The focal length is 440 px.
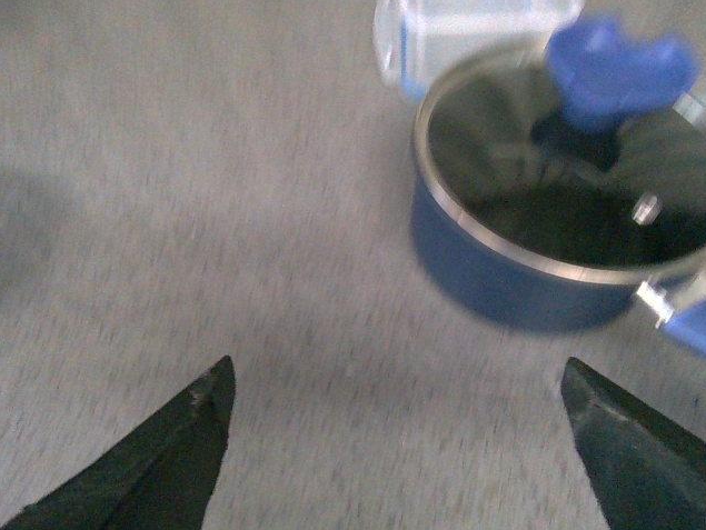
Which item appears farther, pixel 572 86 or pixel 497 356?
pixel 497 356

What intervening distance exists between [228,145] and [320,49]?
4.97 inches

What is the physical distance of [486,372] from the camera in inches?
10.10

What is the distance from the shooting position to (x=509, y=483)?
230 mm

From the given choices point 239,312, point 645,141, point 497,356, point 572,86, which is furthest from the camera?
point 239,312

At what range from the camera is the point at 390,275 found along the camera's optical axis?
0.946 feet

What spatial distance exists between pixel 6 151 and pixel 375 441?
1.203ft

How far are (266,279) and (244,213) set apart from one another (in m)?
0.056

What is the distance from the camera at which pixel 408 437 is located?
0.244m

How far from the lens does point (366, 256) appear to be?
295 mm

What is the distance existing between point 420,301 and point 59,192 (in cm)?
28.2

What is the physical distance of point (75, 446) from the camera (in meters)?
0.251

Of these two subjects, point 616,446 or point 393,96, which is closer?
point 616,446

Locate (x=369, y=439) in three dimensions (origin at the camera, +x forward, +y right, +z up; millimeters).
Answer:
(244, 9, -97)

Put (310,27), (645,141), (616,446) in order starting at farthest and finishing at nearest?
1. (310,27)
2. (645,141)
3. (616,446)

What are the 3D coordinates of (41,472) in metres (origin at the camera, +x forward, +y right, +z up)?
(0.245, -0.175, -0.117)

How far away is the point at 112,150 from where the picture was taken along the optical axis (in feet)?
1.150

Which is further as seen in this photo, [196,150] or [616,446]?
[196,150]

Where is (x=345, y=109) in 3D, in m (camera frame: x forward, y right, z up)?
(0.357, -0.006, 0.125)

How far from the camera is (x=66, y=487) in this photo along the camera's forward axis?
0.062 meters

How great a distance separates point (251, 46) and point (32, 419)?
335mm

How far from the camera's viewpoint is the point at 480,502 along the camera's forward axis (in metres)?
0.227

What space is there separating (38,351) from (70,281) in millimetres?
49
